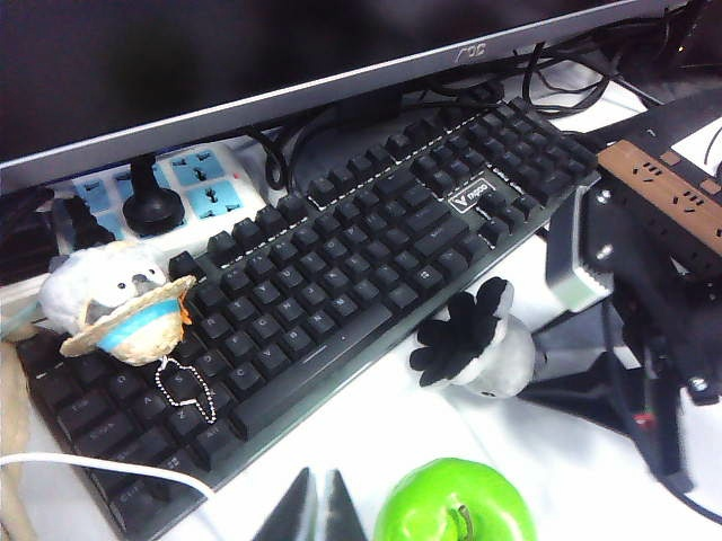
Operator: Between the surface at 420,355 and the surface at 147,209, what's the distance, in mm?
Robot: about 207 mm
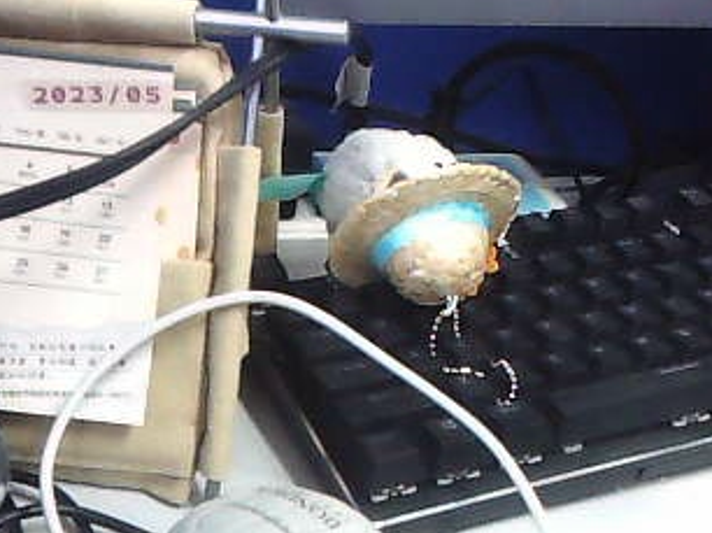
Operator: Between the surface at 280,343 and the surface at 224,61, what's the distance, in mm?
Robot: about 105 mm
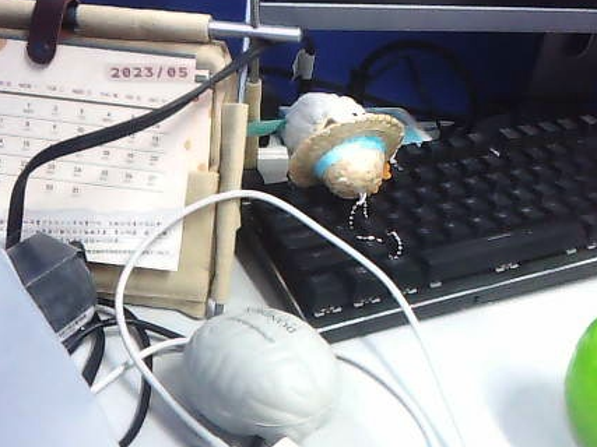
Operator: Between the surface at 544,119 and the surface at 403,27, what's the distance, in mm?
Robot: about 208 mm
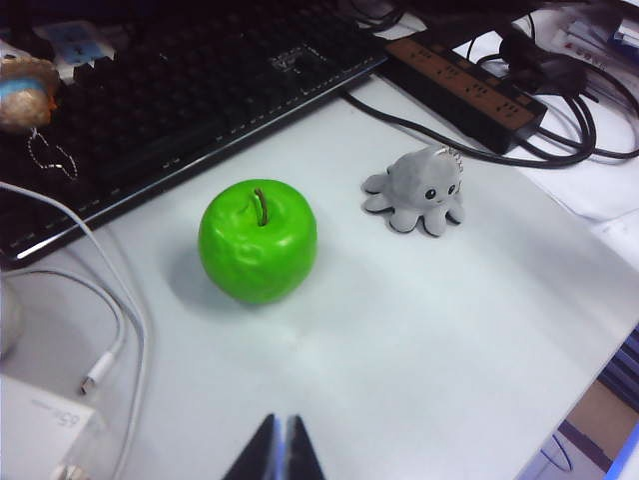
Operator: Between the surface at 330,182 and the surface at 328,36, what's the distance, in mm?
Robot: about 193 mm
